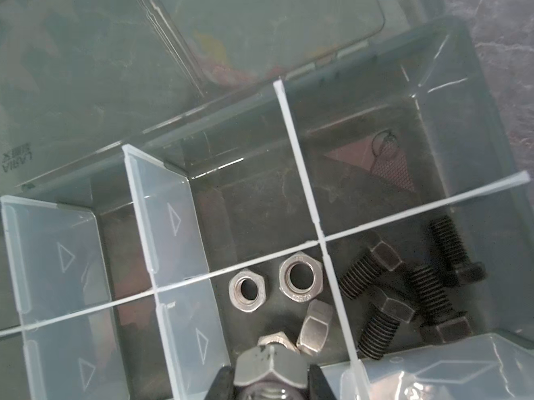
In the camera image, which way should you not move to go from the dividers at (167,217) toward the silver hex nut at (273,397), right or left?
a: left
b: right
a
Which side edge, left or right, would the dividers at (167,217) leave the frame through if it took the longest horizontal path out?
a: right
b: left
a
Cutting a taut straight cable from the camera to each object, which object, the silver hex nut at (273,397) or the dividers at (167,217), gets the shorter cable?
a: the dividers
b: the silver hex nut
b
